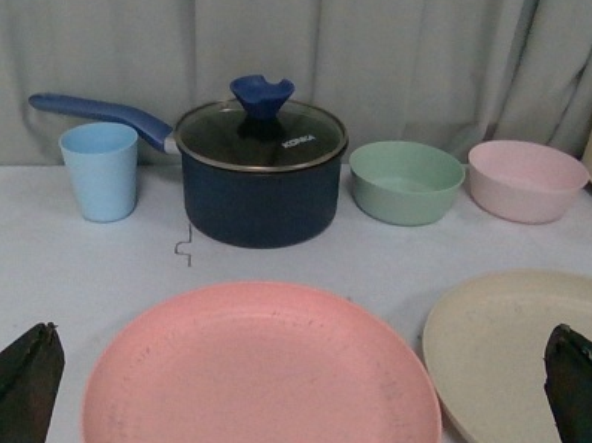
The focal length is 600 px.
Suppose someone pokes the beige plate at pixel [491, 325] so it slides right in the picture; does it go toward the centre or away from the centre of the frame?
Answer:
away from the centre
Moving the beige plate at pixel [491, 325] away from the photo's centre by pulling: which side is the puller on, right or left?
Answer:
right
